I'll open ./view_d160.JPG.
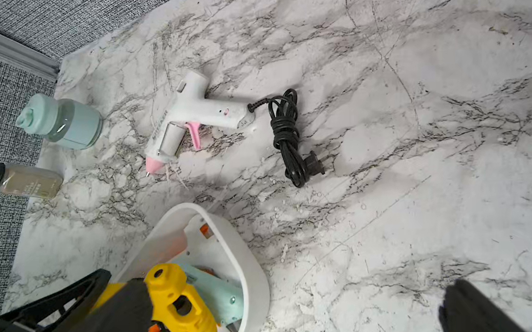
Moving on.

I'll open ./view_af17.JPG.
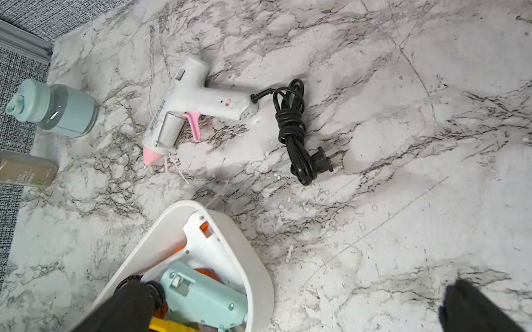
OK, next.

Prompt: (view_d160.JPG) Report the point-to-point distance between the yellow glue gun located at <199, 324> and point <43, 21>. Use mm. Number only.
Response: 713

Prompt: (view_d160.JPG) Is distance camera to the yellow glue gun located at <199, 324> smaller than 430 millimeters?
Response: yes

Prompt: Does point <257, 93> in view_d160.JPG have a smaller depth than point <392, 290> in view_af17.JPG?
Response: no

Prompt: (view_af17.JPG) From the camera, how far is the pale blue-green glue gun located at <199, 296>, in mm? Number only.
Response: 337

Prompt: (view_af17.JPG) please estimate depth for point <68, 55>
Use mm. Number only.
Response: 703

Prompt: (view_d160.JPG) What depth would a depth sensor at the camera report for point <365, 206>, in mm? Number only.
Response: 333

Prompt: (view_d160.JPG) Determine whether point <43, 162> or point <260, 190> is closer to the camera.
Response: point <260, 190>

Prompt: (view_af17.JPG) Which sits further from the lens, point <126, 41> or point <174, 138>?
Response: point <126, 41>

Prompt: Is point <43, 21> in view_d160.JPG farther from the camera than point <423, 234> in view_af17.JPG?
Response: yes

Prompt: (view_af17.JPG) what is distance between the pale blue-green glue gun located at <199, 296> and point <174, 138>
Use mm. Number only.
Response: 214

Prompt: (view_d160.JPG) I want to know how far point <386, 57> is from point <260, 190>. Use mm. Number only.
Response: 221

